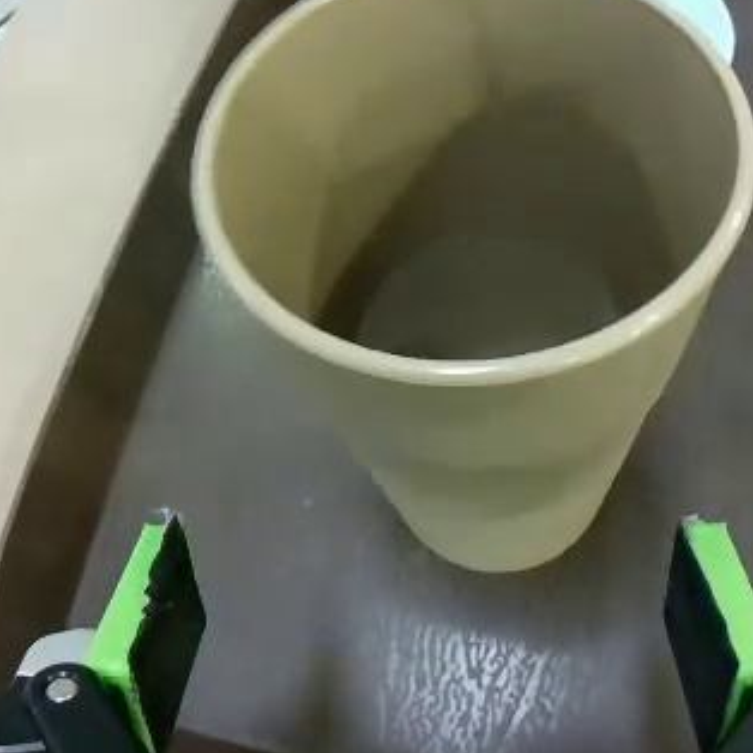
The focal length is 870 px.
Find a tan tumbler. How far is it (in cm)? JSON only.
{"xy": [476, 176], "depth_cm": 20.4}
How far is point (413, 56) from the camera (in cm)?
17.0
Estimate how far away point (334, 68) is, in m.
0.161
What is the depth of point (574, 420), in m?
0.128
